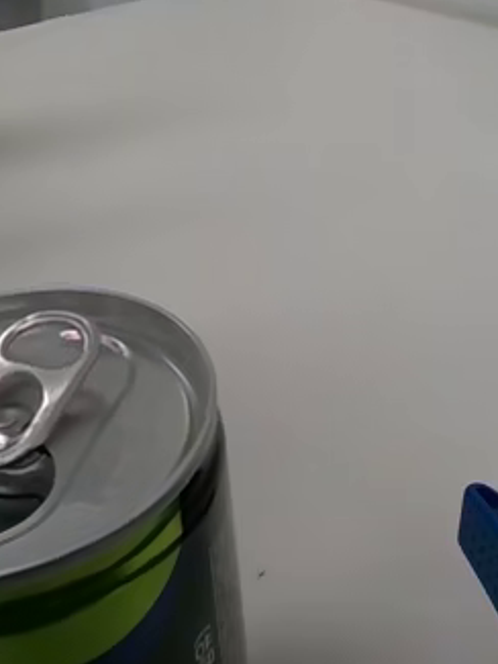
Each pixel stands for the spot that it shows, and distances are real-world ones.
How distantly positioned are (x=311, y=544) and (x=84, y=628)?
0.132 metres

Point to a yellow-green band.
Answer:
(33,591)

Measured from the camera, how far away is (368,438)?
23.8 centimetres

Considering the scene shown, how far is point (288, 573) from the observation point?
0.659ft

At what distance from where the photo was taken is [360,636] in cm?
18.6

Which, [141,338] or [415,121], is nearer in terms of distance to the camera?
[141,338]

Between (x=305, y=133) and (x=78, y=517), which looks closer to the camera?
(x=78, y=517)

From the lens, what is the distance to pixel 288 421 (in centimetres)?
24.5

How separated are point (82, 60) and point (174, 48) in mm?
70

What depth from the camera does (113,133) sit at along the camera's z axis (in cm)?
45.6

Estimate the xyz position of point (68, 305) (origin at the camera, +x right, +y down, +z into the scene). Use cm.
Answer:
(-2.6, -0.4, 11.2)

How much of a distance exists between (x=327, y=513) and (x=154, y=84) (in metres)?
0.387

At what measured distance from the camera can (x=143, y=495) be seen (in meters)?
0.083

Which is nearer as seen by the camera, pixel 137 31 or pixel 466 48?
pixel 466 48

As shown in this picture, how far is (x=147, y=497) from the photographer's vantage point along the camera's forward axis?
8.2cm

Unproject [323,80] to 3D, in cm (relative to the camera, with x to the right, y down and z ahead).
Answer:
(4.6, -15.8, 50.5)

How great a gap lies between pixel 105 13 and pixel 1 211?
1.342ft

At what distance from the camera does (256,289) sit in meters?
0.308
